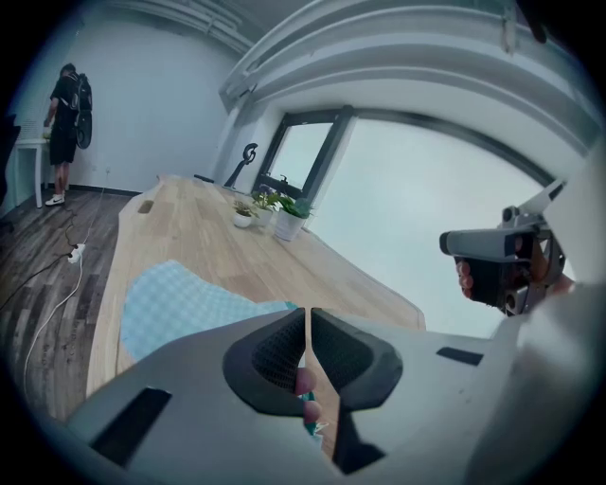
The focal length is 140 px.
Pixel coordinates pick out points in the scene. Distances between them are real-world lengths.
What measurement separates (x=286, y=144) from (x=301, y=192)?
0.823 metres

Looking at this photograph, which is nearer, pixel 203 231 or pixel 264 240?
pixel 203 231

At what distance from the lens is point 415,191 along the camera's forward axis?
74.2 centimetres

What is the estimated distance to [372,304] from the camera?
0.351 metres

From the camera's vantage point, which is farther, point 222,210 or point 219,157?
point 219,157

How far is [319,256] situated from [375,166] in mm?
845

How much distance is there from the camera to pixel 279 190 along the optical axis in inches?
57.88

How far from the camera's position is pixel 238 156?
1577 mm

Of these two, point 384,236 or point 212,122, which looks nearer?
point 384,236

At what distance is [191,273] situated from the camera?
0.194 meters

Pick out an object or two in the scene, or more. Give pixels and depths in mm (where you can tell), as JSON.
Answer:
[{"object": "checked pouch", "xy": [180, 304], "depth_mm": 140}, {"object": "pens", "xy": [306, 385]}]

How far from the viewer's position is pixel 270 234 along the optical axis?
0.502 meters

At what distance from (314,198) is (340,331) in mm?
1211

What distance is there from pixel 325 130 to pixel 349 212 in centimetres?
86.4

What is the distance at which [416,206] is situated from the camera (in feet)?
2.433

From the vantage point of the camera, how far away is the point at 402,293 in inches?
30.21

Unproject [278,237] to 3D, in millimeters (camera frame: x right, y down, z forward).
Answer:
(-99, -11, 514)

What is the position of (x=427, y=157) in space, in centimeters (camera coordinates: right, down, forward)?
(78.1, -53.2, 67.6)
